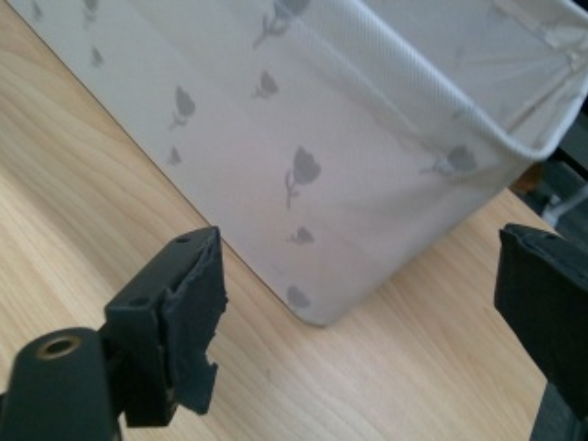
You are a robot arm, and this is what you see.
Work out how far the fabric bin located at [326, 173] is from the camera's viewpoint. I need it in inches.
Depth: 7.9 inches.
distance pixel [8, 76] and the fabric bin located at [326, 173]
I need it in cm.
Best guess: 27.5 centimeters.
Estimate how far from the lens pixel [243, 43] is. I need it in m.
The camera is 0.195 meters from pixel [243, 43].
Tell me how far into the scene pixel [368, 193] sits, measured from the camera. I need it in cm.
It's 18.9 centimeters away.
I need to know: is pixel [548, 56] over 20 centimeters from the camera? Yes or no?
Yes.
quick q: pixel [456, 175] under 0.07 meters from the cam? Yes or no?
No.
